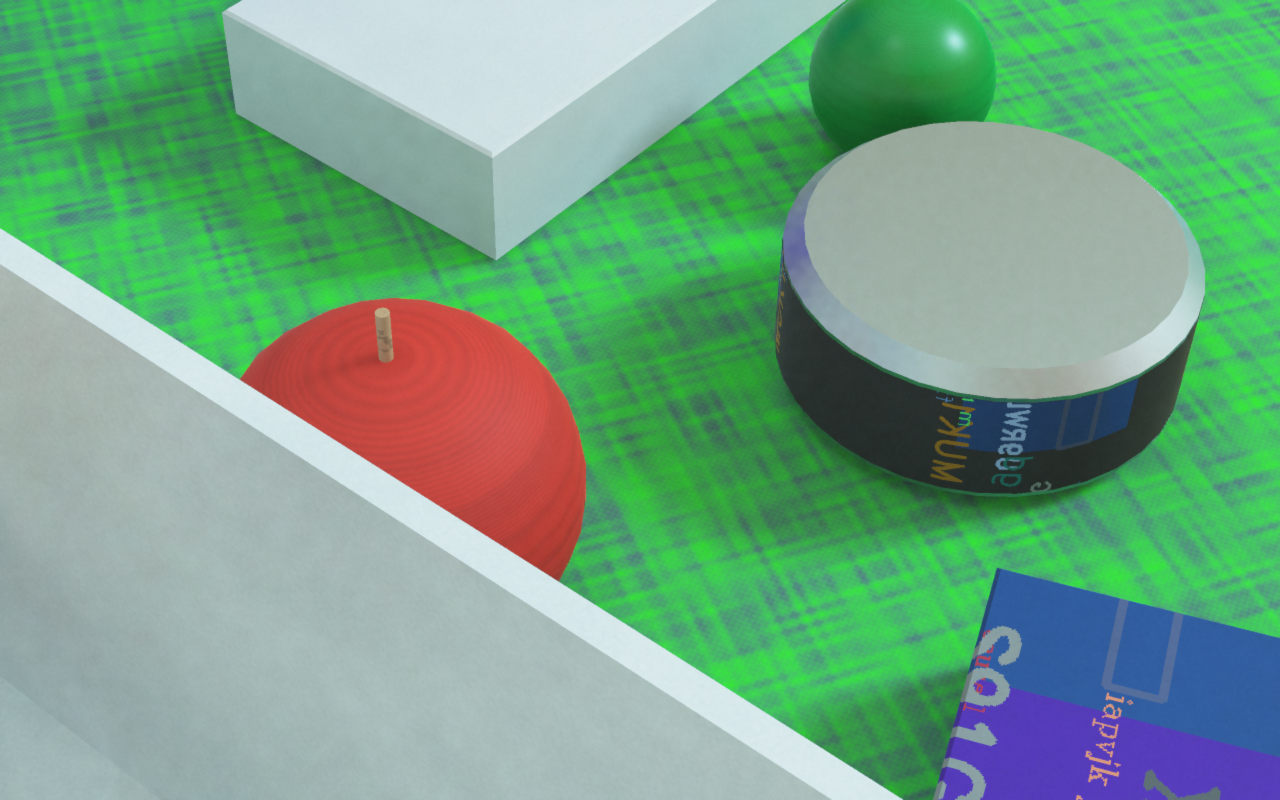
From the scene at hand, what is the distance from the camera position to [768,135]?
1.679 ft

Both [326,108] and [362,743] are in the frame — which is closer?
[362,743]

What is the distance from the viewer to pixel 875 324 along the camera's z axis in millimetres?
412

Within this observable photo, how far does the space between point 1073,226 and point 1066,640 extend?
10.3 centimetres

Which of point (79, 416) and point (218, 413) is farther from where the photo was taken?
point (79, 416)

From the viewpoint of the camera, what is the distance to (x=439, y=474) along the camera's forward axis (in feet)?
1.160

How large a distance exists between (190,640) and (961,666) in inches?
5.84

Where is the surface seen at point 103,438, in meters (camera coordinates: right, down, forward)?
(-0.075, 0.005, 0.301)

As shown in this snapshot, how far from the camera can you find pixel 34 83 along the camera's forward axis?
52.1 cm

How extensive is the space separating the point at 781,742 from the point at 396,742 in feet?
0.251

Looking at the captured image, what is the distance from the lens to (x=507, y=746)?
0.898 ft

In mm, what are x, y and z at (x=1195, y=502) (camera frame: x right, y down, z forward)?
(111, 20, 428)

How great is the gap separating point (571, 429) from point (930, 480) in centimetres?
8.4

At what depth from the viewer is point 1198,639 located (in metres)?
0.367

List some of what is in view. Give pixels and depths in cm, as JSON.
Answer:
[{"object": "ball", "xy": [899, 68], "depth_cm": 47.2}]

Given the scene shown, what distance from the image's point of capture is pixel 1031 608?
371 millimetres

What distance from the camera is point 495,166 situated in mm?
459
